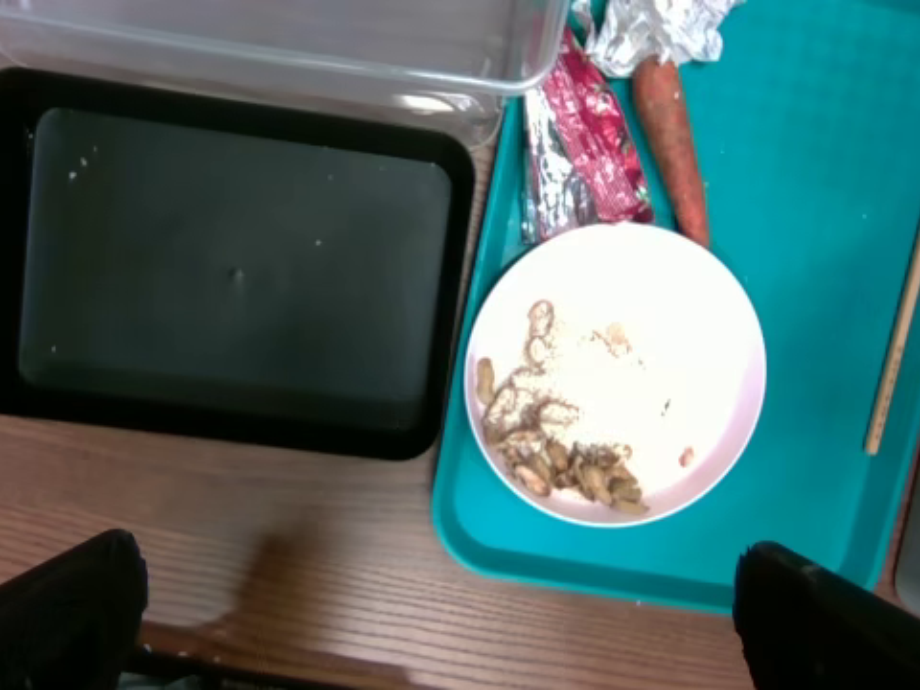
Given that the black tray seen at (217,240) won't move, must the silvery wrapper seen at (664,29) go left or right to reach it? left
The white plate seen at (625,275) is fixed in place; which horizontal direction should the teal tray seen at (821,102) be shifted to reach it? left
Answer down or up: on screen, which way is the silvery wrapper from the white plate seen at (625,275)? up
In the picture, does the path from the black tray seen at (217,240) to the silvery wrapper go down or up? up
